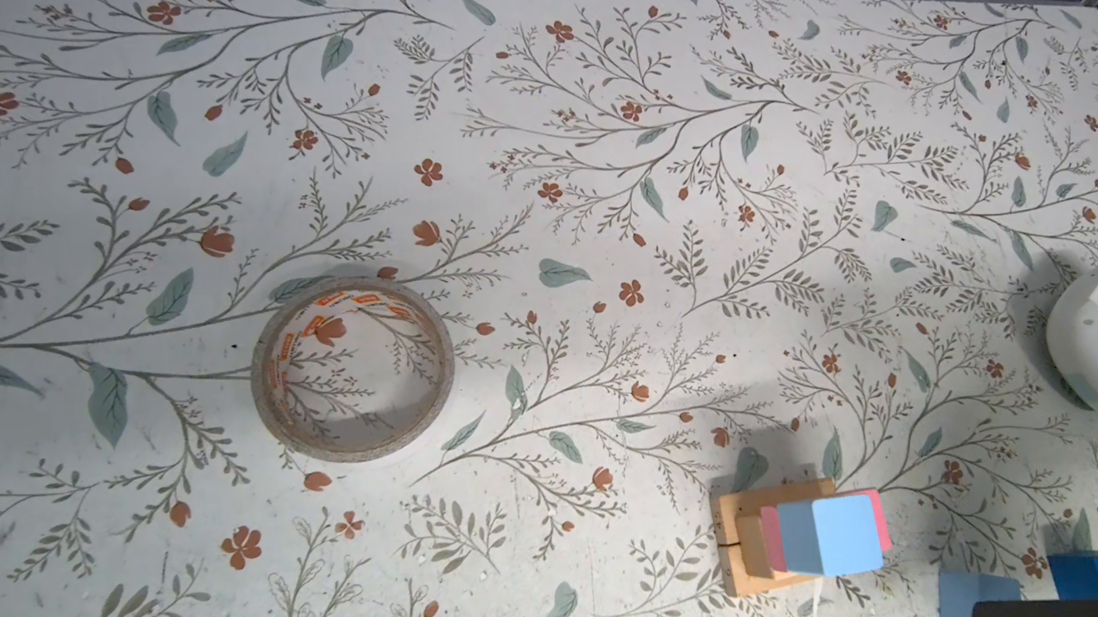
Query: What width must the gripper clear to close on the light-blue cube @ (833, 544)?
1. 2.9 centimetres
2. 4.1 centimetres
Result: 2
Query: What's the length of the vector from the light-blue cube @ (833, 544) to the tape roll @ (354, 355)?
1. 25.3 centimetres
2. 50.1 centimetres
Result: 1
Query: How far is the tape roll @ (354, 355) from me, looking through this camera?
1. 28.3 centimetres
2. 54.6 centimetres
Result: 1
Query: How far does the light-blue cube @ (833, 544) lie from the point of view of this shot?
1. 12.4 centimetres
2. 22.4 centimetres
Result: 2
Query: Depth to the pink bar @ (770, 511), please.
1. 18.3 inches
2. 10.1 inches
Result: 2
